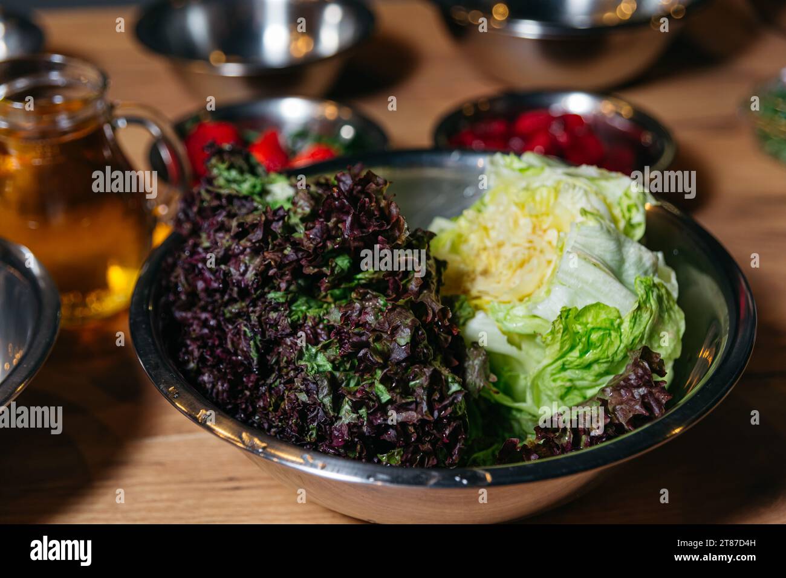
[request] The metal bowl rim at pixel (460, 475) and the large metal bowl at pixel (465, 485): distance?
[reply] 0.6 centimeters or so.
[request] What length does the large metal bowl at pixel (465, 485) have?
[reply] My estimate is 27.8 centimeters.
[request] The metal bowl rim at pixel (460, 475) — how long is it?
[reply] About 28.1 centimeters, I think.
